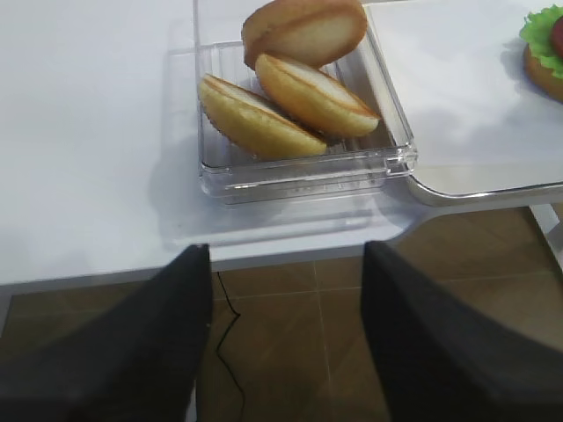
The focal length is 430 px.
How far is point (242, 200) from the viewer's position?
0.31 m

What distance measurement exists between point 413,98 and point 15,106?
0.35 meters

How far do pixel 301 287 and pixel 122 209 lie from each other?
844 millimetres

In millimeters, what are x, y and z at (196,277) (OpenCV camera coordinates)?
(-20, 21, 103)

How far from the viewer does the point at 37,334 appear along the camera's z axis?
106.3cm

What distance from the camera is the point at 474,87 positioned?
39.6 cm

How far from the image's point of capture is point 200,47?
424mm

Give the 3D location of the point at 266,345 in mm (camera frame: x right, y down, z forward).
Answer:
(-39, 369, 1030)

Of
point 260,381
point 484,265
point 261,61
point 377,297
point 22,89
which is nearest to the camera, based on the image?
point 377,297

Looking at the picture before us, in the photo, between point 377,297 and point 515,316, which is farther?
point 515,316

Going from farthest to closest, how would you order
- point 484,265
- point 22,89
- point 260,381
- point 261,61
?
point 484,265
point 260,381
point 22,89
point 261,61

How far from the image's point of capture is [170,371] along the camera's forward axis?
0.08 metres

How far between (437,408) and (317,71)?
0.28m

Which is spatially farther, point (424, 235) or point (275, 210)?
point (424, 235)

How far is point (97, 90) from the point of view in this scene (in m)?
0.39

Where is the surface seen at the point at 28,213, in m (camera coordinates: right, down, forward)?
(-0.183, 0.016, 0.314)

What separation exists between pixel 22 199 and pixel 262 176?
0.605 feet

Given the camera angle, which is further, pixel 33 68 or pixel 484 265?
pixel 484 265

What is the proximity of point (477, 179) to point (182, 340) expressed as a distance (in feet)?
0.97

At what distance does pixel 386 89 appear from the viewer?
321 mm

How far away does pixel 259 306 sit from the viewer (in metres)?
1.08

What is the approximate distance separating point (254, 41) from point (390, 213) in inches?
6.36

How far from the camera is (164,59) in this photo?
419 millimetres
